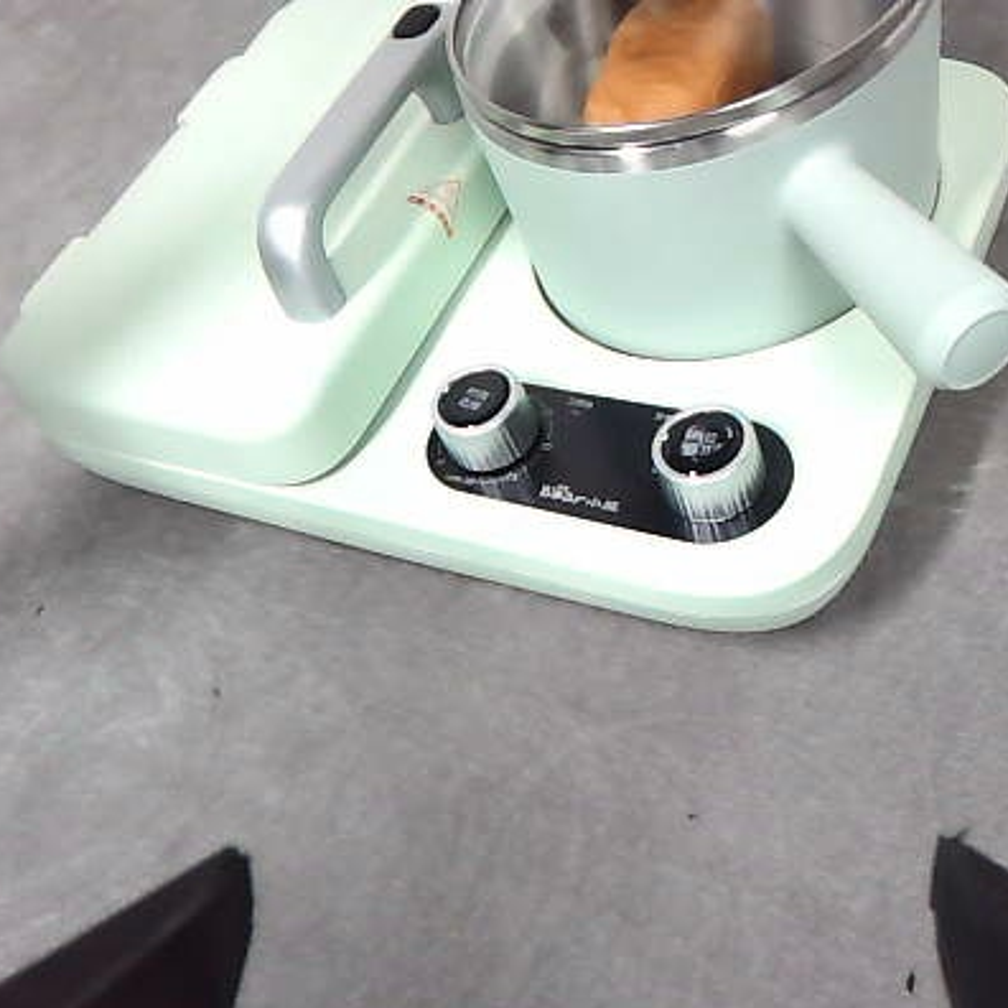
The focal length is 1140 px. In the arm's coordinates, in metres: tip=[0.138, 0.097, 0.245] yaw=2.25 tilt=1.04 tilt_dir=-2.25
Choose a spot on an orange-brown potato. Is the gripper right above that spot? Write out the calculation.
Orange-brown potato: at (686, 57)
Spot straight below the gripper: below the picture
Gap right in the picture ≈ 0.002 m
Gap up in the picture ≈ 0.298 m
Picture right, in the arm's axes = (cos(yaw), sin(yaw)) = (cos(2.25), sin(2.25)) = (-0.628, 0.778)
Picture up, in the arm's axes = (-sin(yaw), cos(yaw)) = (-0.778, -0.628)
Move = gap right × picture right + gap up × picture up = 0.002 × (-0.628, 0.778) + 0.298 × (-0.778, -0.628) = (-0.233, -0.186) m
Goal = tip + move = (0.138, 0.097) + (-0.233, -0.186) = (-0.095, -0.089) m
Distance to move = √((-0.233)² + (-0.186)²) = 0.298 m
Lined up (within 0.02 m)? 0.298 ≥ 0.02, so no
